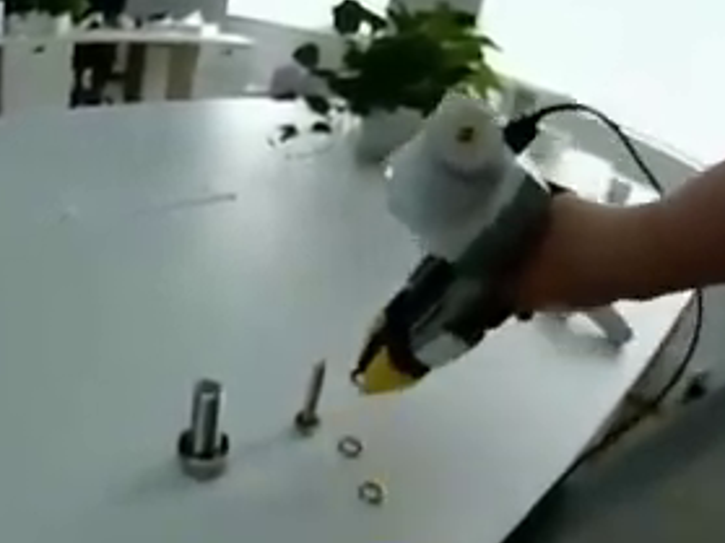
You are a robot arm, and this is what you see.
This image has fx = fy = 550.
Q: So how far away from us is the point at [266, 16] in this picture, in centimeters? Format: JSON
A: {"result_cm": 401.6}
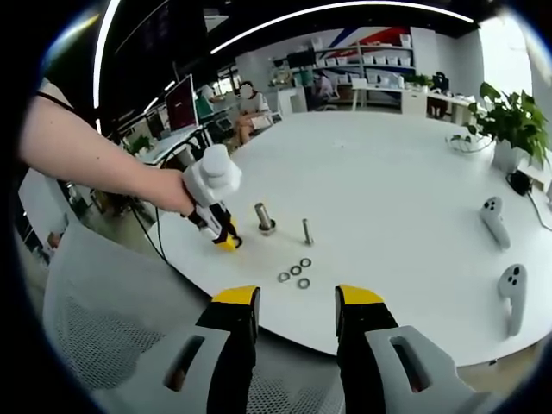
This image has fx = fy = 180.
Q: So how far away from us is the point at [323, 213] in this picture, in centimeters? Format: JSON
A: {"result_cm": 37.8}
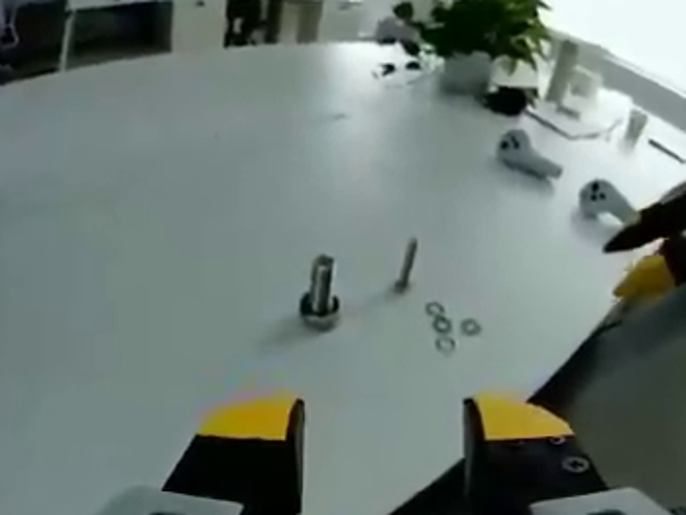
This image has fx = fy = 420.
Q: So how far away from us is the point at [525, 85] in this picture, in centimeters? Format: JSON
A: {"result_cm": 109.5}
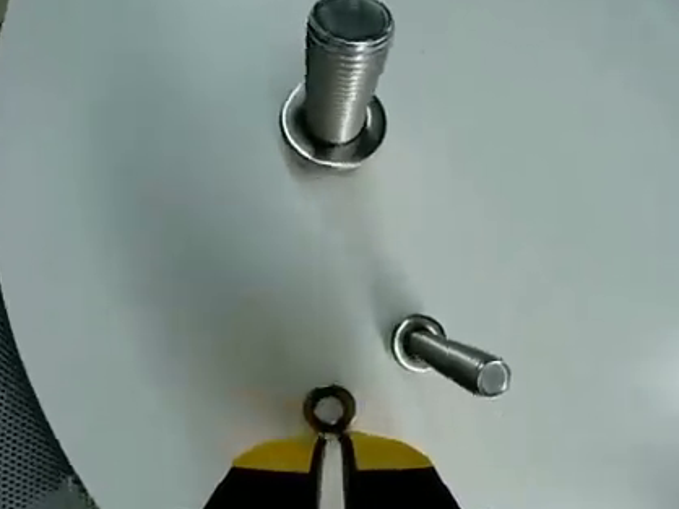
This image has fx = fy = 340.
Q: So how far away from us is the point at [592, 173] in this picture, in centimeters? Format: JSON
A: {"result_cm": 14.2}
